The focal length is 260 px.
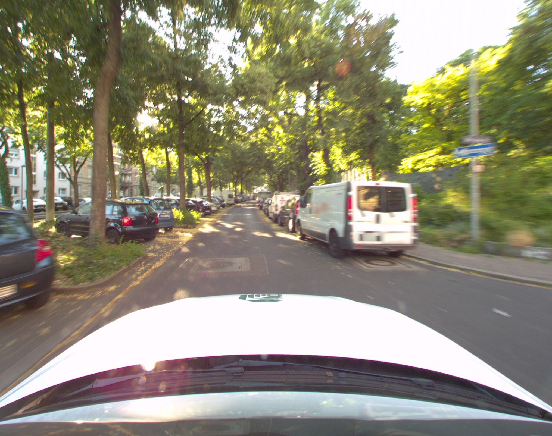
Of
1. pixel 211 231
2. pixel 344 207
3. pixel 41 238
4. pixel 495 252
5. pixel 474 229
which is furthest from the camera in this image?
pixel 211 231

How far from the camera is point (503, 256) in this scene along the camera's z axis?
6.99 metres

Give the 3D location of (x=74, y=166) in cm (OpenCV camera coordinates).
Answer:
(-2351, -587, 2861)

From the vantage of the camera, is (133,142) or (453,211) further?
(133,142)

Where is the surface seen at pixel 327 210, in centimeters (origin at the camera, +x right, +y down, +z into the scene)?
(138, -21, 741)

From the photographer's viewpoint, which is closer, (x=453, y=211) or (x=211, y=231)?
(x=453, y=211)

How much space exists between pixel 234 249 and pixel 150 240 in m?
3.29

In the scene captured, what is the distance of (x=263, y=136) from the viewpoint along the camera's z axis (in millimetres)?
14848

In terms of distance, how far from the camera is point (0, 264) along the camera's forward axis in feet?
9.50

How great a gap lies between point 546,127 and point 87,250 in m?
22.3

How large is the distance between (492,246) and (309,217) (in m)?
4.75

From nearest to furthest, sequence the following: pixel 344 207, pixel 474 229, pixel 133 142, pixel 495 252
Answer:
pixel 344 207 < pixel 495 252 < pixel 474 229 < pixel 133 142

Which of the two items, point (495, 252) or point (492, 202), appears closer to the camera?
point (495, 252)

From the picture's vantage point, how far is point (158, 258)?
7.12 meters

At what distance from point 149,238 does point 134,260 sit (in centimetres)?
289

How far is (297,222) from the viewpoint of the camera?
34.3ft

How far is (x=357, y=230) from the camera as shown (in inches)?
253

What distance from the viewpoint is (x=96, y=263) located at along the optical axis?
16.1ft

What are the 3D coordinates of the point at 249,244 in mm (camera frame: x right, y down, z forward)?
(-933, 866, 9141)

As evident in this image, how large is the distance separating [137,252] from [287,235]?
6200 mm

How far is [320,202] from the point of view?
7949 mm

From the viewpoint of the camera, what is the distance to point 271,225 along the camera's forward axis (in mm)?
14865

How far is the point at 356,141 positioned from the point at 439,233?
8865 millimetres
